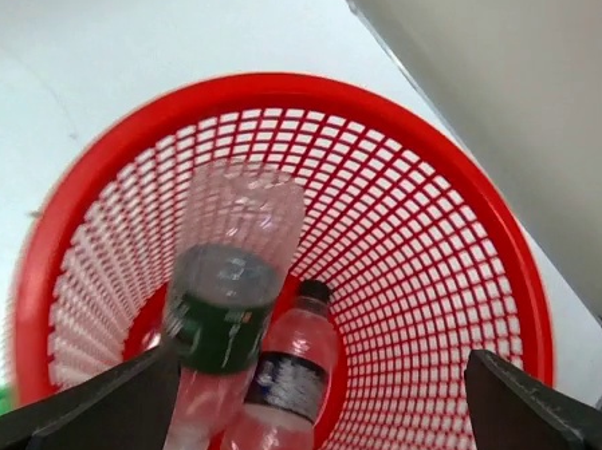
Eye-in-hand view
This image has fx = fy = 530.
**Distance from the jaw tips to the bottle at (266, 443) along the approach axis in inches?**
2.8 inches along the approach axis.

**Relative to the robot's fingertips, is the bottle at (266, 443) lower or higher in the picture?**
The bottle at (266, 443) is lower in the picture.

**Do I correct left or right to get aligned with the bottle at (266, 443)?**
Left!

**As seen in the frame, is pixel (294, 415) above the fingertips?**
No.

